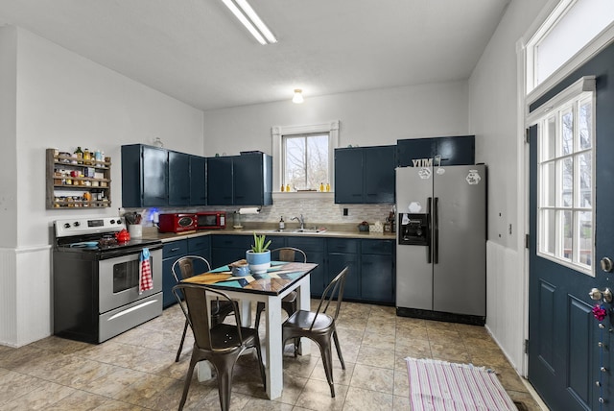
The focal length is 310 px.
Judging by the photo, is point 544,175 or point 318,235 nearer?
point 544,175

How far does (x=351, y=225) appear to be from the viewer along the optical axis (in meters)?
4.74

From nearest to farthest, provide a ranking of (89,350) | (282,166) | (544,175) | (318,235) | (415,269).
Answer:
(544,175) < (89,350) < (415,269) < (318,235) < (282,166)

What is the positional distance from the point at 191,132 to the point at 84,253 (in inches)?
115

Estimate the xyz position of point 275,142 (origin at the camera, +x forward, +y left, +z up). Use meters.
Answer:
(5.15, 0.53, 1.06)

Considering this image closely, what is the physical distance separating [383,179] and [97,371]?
3746 mm

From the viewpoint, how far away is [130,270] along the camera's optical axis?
11.0ft

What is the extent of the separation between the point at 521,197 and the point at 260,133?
399 centimetres

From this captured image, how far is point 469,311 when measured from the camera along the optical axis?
341 cm

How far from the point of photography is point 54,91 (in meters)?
3.26

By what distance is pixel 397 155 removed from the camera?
4164 mm

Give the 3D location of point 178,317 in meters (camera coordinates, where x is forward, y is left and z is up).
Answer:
(3.69, 1.55, -1.35)

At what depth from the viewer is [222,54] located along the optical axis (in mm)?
3469

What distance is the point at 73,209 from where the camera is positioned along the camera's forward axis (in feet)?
11.3

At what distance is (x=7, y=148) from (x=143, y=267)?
171cm

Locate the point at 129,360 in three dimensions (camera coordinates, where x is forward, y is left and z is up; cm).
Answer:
(266, 154, -135)

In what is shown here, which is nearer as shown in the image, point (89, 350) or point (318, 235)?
point (89, 350)

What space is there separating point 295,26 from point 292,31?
0.09 metres

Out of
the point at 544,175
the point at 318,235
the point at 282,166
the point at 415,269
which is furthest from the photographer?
the point at 282,166

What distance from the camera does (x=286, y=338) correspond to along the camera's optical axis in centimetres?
223

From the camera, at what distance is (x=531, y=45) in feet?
7.41

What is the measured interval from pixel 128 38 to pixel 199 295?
9.42ft

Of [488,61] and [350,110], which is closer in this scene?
[488,61]
